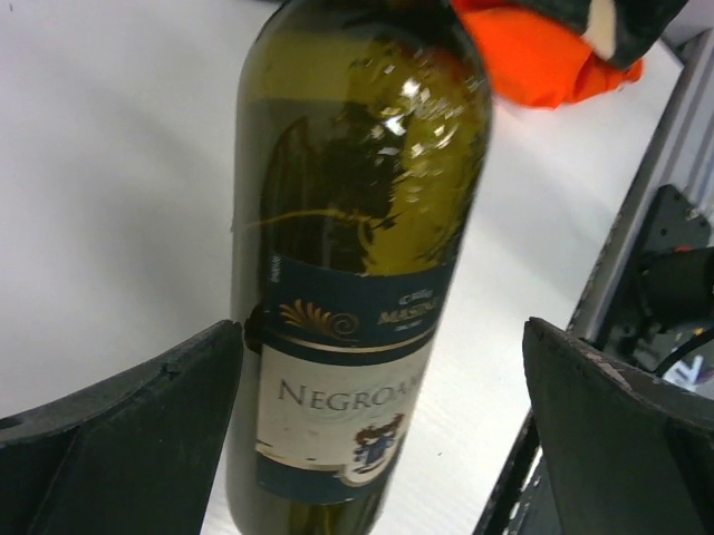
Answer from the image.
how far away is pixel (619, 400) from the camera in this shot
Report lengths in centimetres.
8.4 cm
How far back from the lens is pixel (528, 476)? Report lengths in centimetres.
33.4 cm
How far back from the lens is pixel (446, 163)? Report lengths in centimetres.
12.5 cm
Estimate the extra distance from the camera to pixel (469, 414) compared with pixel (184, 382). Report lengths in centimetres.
21.4 cm
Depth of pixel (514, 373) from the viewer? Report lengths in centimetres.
34.0 cm
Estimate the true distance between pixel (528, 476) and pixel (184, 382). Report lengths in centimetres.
30.2 cm
